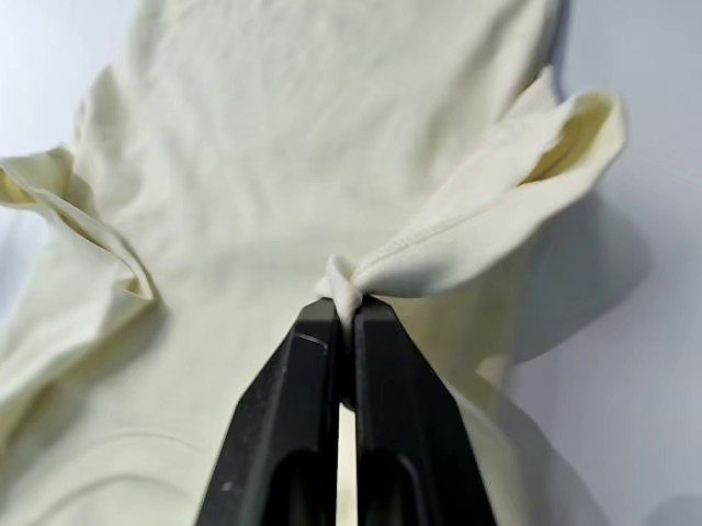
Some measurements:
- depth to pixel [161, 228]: 208 millimetres
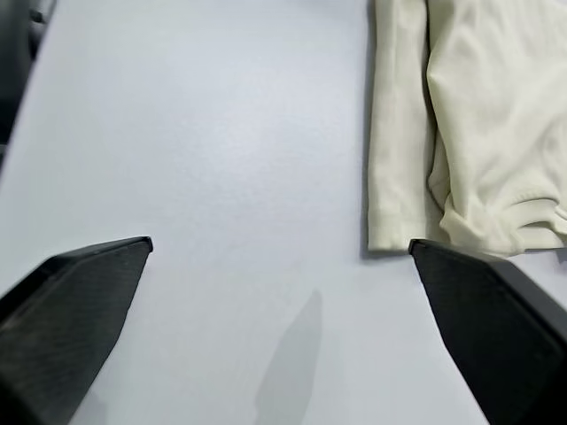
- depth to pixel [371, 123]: 173 millimetres
